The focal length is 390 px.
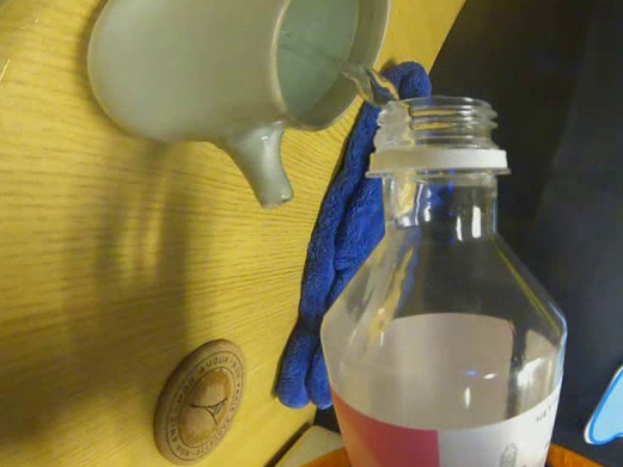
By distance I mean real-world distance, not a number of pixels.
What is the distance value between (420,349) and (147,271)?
12.3 cm

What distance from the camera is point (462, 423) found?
5.8 centimetres

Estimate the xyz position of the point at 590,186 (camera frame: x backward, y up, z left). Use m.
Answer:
(-0.320, 0.067, -0.287)

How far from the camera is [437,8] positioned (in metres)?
0.31

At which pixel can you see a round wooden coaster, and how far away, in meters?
[201,400], 0.188 meters

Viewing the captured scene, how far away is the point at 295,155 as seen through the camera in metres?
0.23

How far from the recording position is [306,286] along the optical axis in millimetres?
287

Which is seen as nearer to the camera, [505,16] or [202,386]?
[202,386]

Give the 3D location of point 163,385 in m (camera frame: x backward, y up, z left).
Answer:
(-0.166, -0.079, 0.081)

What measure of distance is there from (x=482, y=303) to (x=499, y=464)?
0.04 metres

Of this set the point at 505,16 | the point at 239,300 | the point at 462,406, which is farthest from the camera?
the point at 505,16

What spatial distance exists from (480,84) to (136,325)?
0.42 m

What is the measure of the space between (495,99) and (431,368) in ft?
1.33

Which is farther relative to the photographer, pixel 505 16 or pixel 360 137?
pixel 505 16

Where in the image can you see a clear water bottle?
(444, 366)

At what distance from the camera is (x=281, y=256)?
25.5cm

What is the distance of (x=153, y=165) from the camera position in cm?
13.4

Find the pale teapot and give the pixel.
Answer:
(223, 37)

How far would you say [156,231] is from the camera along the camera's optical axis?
147 millimetres

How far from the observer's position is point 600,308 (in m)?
0.32
